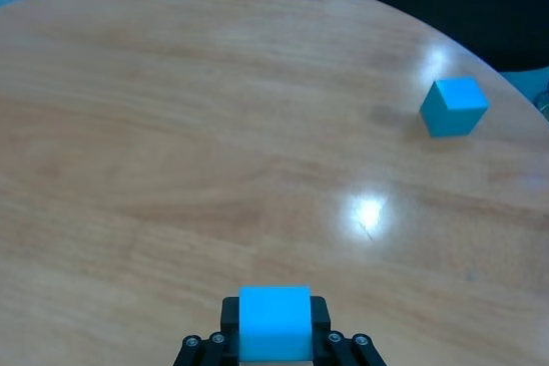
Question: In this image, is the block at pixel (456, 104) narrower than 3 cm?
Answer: No

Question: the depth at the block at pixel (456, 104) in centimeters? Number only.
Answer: 27.5

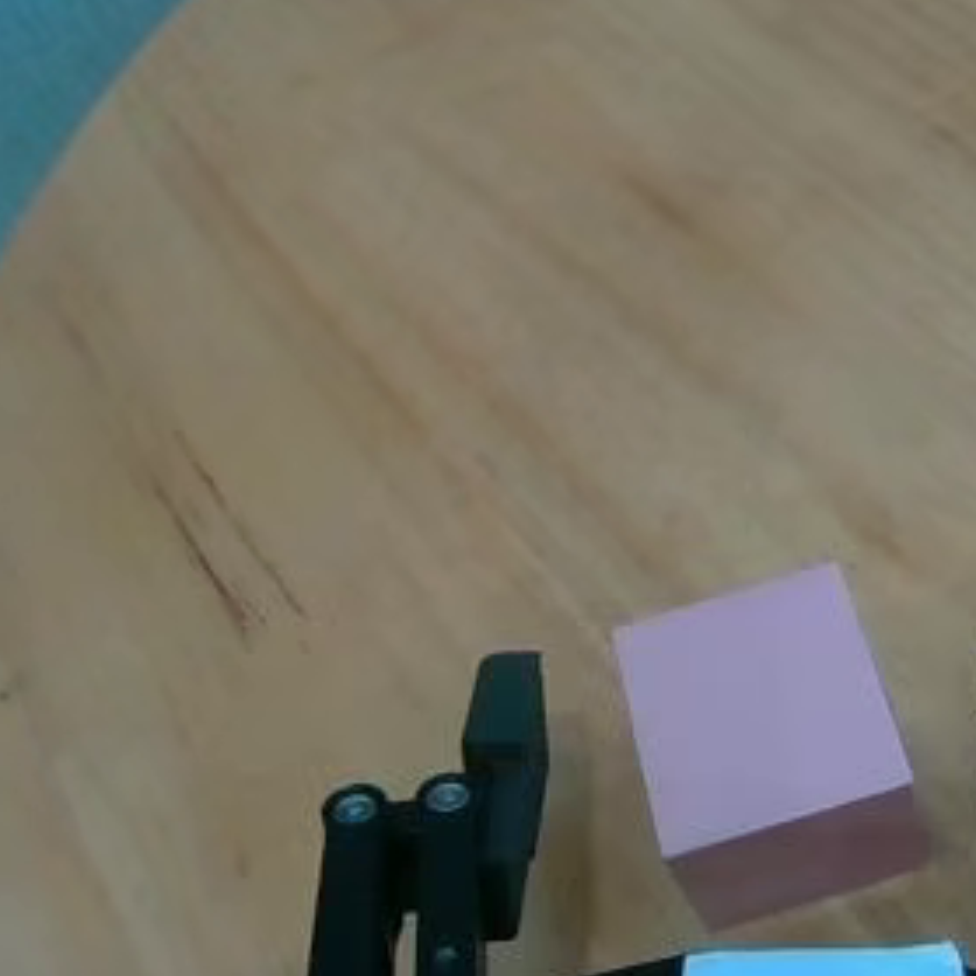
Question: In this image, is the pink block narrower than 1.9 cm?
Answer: No

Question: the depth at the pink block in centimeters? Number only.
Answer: 15.9

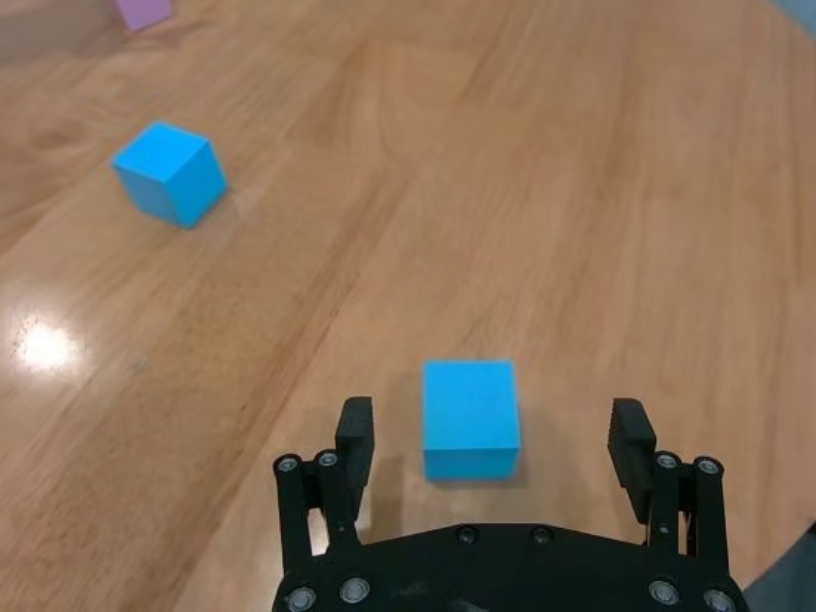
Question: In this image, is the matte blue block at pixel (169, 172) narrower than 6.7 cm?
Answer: Yes

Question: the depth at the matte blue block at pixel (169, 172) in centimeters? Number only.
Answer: 24.7

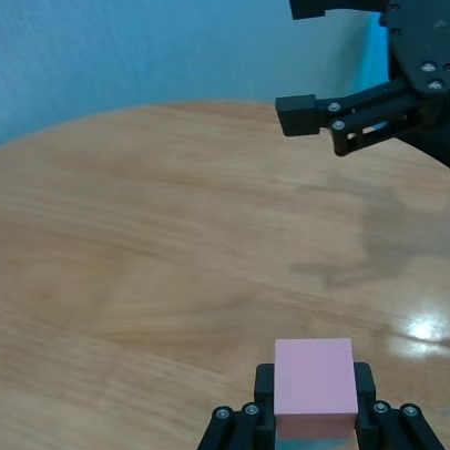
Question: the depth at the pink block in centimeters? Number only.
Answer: 16.1

